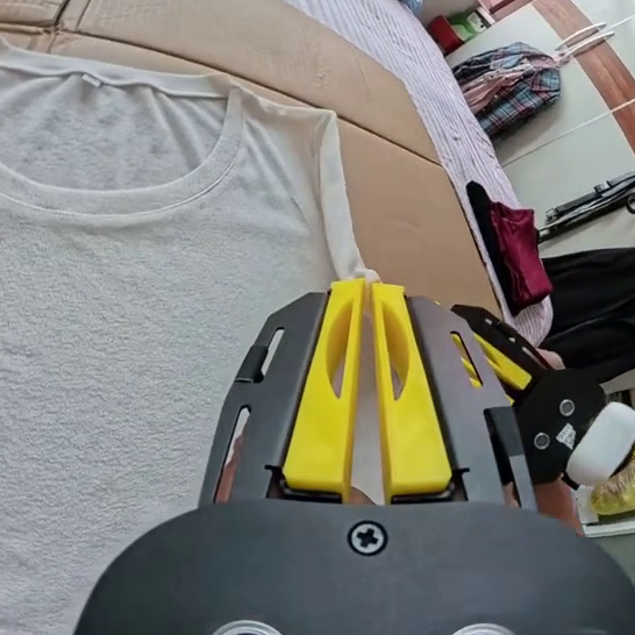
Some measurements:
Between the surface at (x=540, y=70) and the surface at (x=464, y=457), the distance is 256.2 cm.
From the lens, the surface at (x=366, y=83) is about 57.1 cm away.
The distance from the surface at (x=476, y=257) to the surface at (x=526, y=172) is 180.0 cm.
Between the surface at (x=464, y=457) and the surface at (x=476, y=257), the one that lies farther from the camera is the surface at (x=476, y=257).
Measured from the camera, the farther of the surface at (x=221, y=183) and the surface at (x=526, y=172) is the surface at (x=526, y=172).
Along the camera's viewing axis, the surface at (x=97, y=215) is 19.9 cm out.
